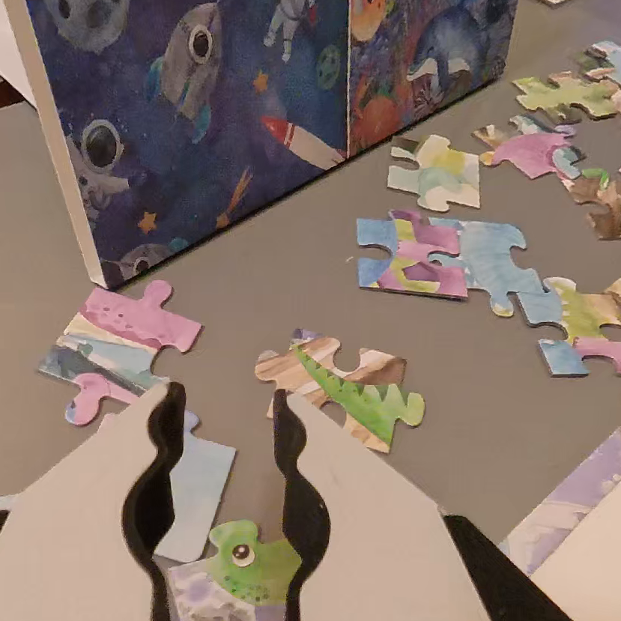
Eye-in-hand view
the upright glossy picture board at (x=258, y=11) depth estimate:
26.0 centimeters.
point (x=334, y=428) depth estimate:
11.7 centimeters.
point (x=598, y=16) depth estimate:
52.5 centimeters.
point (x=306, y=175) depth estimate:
31.2 centimeters.
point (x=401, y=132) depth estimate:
36.7 centimeters.
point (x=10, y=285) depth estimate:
23.2 centimeters.
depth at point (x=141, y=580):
7.4 centimeters.
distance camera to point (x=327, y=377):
23.2 centimeters.
